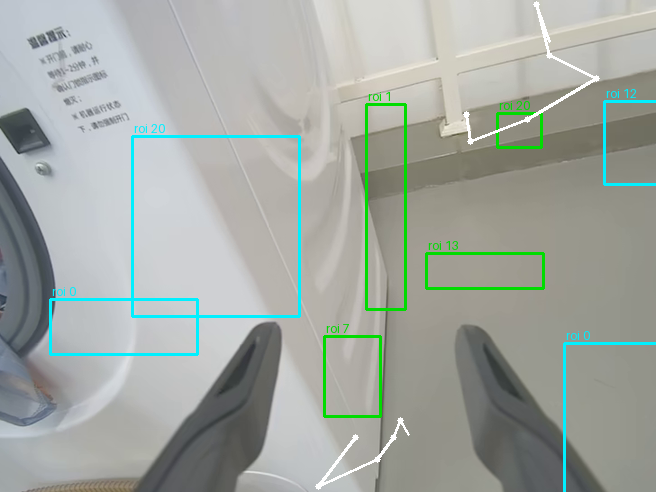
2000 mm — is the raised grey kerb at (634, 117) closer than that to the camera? Yes
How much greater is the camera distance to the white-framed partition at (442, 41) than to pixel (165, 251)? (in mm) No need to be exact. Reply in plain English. The distance from the camera to the white-framed partition at (442, 41) minus the distance to pixel (165, 251) comes out to 626 mm.
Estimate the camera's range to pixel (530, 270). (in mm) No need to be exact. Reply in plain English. Pixel (530, 270) has a depth from the camera of 681 mm.
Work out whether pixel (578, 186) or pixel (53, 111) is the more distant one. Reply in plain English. Between pixel (578, 186) and pixel (53, 111), the object deeper in the scene is pixel (578, 186).
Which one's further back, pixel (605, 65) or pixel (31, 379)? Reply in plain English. For pixel (605, 65) versus pixel (31, 379), the deeper object is pixel (605, 65).
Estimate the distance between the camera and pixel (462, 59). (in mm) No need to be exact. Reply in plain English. Along the camera's viewing axis, pixel (462, 59) is 911 mm out.
